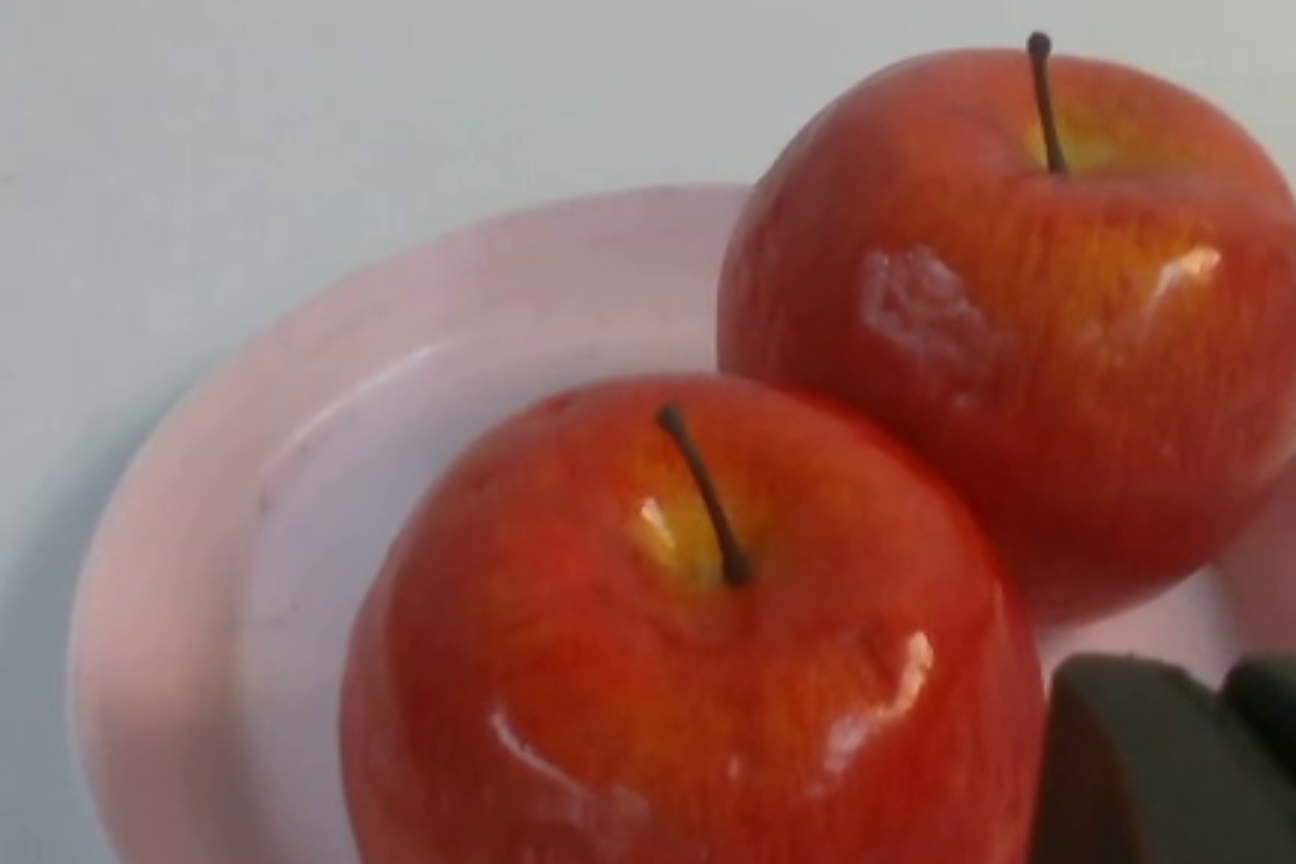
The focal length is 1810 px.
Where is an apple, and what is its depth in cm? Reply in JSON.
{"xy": [1033, 262], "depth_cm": 22.3}
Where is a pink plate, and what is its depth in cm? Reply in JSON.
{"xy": [253, 517], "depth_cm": 30.6}
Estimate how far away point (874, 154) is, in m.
0.238
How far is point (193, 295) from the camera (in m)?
0.362
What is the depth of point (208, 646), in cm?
28.6
